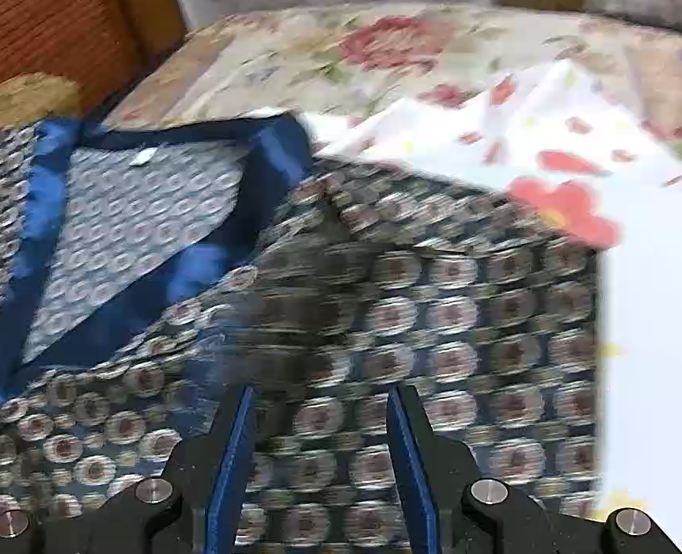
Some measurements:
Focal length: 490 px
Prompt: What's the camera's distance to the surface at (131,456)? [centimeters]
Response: 16.6 cm

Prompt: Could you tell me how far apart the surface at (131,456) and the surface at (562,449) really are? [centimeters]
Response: 15.2 cm

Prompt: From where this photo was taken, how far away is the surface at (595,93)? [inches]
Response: 21.9 in

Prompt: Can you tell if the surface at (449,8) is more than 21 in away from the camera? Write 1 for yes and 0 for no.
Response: 1

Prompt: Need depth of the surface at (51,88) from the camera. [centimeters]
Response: 36.0 cm

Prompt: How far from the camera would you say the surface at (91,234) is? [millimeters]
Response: 277 mm

